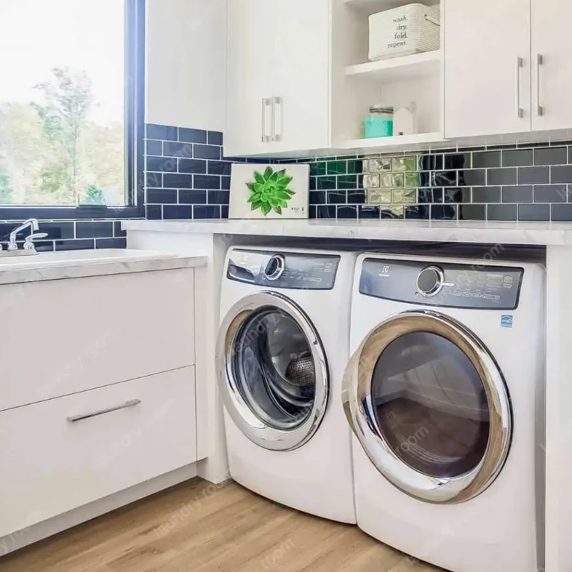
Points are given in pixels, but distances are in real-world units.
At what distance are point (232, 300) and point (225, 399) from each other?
0.36 m

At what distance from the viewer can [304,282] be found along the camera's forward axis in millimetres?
2041

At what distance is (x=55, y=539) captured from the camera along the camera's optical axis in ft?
6.70

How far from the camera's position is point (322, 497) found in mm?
2081

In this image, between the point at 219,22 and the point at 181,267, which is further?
the point at 219,22

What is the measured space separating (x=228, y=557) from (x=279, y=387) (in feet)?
1.92

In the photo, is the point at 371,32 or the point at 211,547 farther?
the point at 371,32

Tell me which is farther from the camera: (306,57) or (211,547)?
(306,57)

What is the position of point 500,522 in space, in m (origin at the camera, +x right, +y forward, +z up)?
(0.55, 1.66, -0.61)

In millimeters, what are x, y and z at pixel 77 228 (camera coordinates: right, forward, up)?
(-839, 2567, 232)

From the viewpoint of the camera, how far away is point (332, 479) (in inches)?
80.4

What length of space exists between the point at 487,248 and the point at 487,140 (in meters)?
0.50

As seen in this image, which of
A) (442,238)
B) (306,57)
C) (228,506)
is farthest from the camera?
(306,57)

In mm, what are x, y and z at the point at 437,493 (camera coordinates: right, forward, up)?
(412, 1745, -563)

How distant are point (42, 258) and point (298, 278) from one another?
3.32 ft

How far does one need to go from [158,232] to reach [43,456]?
38.1 inches

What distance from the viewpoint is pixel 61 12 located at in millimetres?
2560

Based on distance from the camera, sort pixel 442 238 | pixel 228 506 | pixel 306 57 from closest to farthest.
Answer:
pixel 442 238, pixel 228 506, pixel 306 57

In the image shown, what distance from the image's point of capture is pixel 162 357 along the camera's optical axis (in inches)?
87.9

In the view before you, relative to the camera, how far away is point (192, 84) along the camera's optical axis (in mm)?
2895

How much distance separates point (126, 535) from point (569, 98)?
197cm

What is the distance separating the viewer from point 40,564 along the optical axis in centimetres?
190

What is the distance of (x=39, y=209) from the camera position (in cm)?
245
